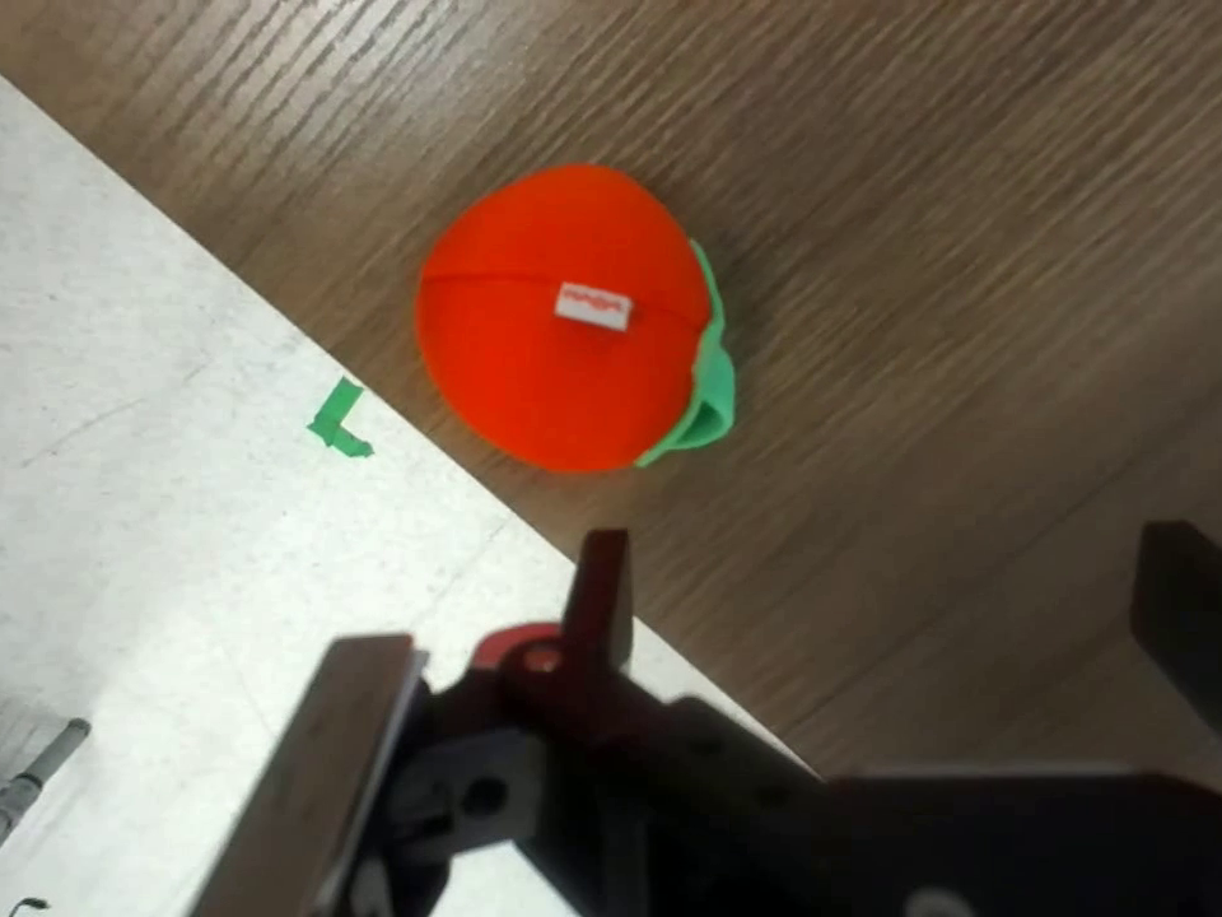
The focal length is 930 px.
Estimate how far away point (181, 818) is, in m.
1.16
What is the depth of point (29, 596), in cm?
103.6
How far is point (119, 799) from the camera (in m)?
1.14
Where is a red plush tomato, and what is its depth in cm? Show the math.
Position in the image: (553, 355)
Endpoints: (522, 178), (619, 468)
Span in the image = sqrt((619 - 522)^2 + (468 - 178)^2) = 306 px
True span ≈ 5.1 cm
Depth = focal length * true span / span in the image = 930 * 5.1 / 306 = 15.5 cm
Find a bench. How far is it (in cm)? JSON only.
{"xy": [997, 320], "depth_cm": 19.4}
